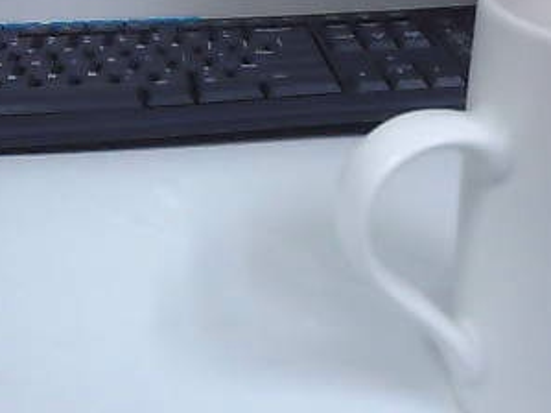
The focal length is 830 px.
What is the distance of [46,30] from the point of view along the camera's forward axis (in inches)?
18.98

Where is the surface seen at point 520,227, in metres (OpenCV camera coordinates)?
(0.060, 0.005, 0.206)

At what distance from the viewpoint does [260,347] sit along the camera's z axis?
27.9cm

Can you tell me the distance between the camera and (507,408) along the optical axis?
23.7cm

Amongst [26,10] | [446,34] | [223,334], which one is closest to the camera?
[223,334]

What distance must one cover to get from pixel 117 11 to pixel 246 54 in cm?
19.3

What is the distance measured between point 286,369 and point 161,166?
0.501 feet

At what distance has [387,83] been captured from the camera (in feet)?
1.362

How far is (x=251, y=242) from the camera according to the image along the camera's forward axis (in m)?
0.336

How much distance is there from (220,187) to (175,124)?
4.3 centimetres

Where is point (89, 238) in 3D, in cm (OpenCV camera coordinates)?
(-7.5, 1.3, 33.7)

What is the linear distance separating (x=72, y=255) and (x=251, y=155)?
0.366ft

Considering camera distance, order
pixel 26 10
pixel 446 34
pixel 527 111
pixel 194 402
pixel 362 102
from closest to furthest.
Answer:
1. pixel 527 111
2. pixel 194 402
3. pixel 362 102
4. pixel 446 34
5. pixel 26 10

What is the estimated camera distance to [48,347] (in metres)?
0.278

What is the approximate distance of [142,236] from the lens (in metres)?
0.339

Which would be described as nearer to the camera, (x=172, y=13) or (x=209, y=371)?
(x=209, y=371)

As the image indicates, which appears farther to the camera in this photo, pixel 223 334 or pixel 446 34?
pixel 446 34

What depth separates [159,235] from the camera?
0.340 metres

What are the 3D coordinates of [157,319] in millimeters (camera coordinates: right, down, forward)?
(-41, 40, 291)

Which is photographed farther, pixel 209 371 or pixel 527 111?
pixel 209 371

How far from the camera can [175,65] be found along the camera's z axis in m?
0.438

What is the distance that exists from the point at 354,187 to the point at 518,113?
0.041m

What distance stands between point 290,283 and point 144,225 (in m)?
0.072
